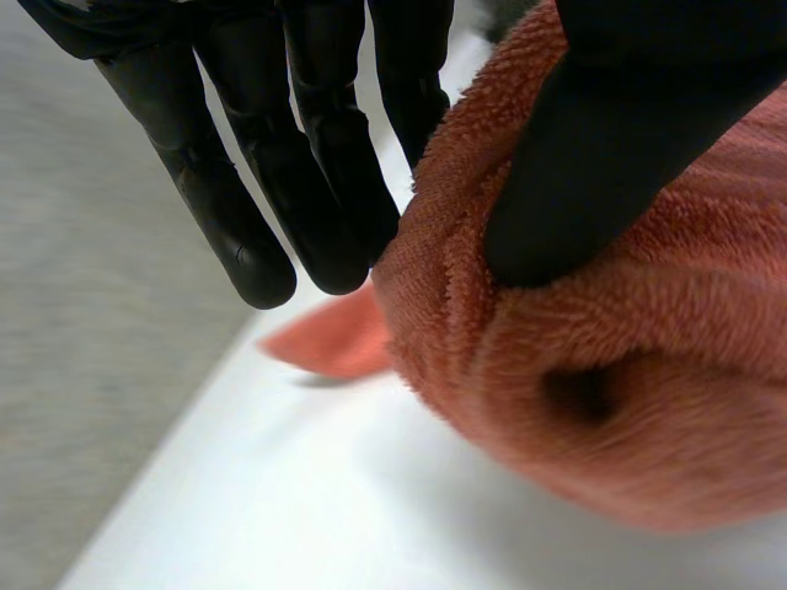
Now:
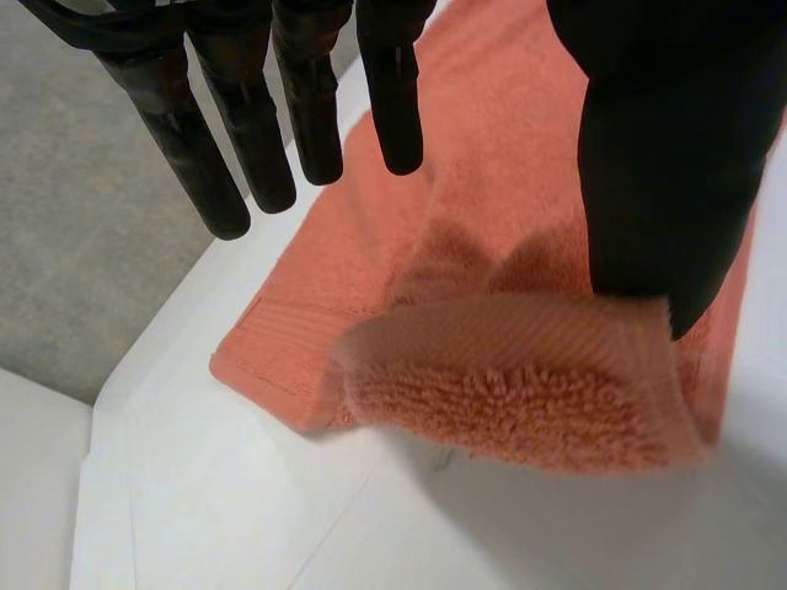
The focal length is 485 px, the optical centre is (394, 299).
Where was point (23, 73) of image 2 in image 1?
out of view
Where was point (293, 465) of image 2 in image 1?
out of view
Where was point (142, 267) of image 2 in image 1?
[52, 525]
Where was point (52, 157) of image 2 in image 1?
out of view
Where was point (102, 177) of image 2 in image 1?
[11, 438]
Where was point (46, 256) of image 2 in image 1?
out of view
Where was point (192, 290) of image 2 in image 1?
[103, 557]
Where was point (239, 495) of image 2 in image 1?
out of view
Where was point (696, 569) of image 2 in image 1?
out of view
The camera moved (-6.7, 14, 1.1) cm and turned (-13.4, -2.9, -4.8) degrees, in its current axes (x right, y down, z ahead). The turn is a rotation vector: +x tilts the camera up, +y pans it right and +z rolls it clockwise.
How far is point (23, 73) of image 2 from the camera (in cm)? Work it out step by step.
Match in image 1: out of view, so can't triangulate
Depth by eye ~ 53.2 cm
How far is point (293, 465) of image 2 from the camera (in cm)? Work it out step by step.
Match in image 1: out of view, so can't triangulate
Depth by eye ~ 25.2 cm
